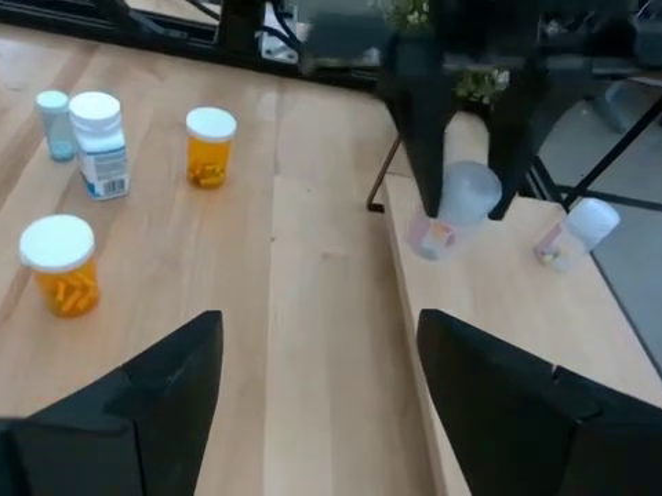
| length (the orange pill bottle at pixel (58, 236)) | 73 mm |
